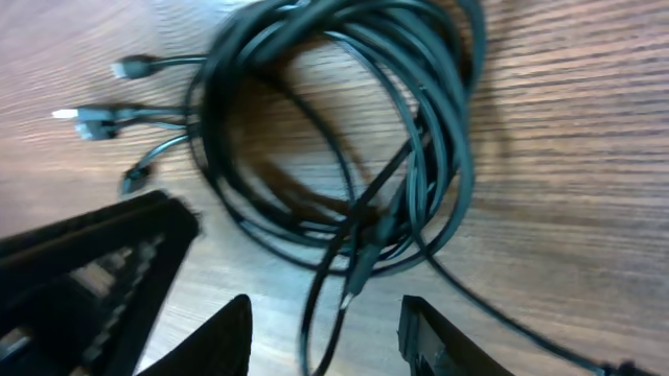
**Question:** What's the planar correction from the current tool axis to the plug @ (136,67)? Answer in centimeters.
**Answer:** Left by 9.4 centimetres and up by 5.7 centimetres.

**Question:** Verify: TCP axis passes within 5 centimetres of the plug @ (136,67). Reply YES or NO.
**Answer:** NO.

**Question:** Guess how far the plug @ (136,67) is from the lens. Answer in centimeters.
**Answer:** 16.1 centimetres.

